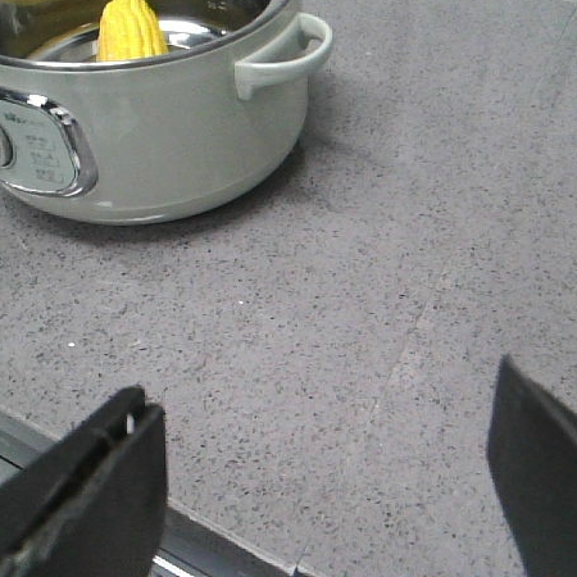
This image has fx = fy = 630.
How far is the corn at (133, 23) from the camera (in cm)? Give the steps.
True size ≈ 4.2 cm
Edges: (99, 29), (157, 20)
Size in the image = √((157 − 99)² + (29 − 20)²) = 59 px
Distance = focal length × true size ÷ size in the image = 630 × 4.2 ÷ 59 = 44.8 cm
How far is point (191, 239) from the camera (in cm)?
43.5
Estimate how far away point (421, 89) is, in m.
0.563
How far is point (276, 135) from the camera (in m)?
0.425
